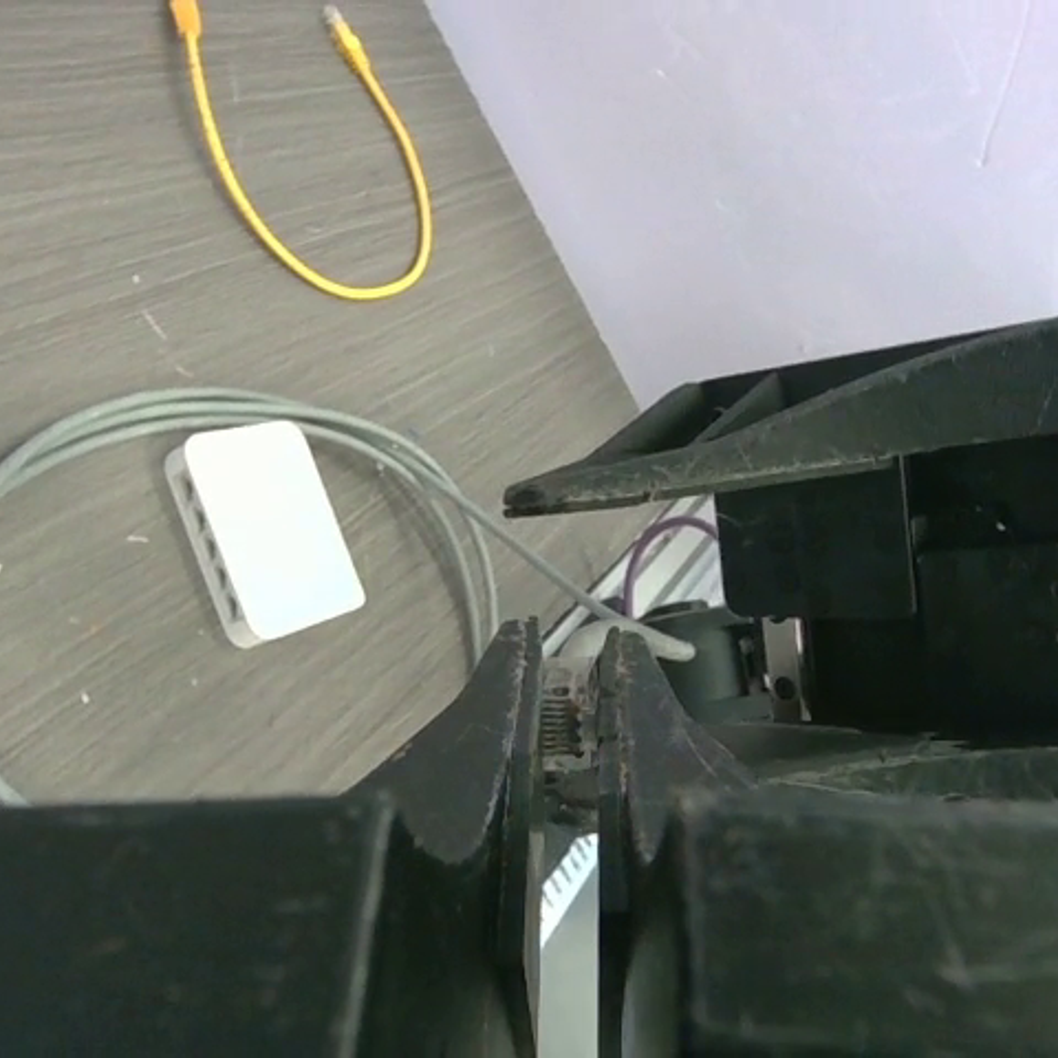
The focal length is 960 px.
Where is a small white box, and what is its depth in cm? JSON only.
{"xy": [274, 556], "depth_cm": 46.0}
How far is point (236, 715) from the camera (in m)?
0.446
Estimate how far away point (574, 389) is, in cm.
73.9
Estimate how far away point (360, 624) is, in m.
0.517
